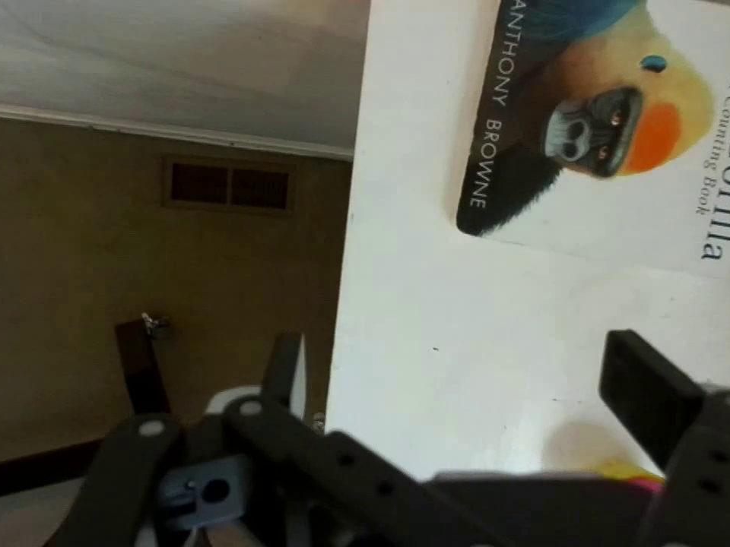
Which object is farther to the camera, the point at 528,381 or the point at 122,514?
the point at 528,381

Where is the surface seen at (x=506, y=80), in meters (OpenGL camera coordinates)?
(0.086, 0.117, -0.341)

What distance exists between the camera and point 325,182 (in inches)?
56.54

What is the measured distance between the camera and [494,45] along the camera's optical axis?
1.114ft

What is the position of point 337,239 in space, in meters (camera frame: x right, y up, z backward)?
(-0.073, 0.089, -1.459)

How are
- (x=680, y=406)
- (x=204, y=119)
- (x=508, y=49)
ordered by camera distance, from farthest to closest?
1. (x=204, y=119)
2. (x=508, y=49)
3. (x=680, y=406)

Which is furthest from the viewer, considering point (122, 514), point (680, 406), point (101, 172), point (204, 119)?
point (101, 172)

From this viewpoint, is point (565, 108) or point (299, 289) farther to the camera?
point (299, 289)

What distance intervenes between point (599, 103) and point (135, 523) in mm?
344

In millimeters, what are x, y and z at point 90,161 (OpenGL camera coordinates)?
(-673, 275, -1356)

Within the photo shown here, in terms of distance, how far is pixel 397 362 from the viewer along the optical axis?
373 millimetres

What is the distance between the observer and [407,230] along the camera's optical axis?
361 mm

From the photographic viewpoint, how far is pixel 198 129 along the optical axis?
1.334 m

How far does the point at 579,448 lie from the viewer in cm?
38.6

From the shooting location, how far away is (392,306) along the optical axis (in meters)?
0.367

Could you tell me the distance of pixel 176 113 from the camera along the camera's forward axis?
1144 mm

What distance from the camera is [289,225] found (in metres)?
1.440

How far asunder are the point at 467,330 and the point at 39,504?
1473 millimetres

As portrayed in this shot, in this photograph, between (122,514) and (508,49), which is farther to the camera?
(508,49)

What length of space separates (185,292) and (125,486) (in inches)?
55.33

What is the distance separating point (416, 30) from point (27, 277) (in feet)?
4.446

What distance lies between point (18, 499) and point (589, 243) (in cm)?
157.0

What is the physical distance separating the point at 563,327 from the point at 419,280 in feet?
0.335
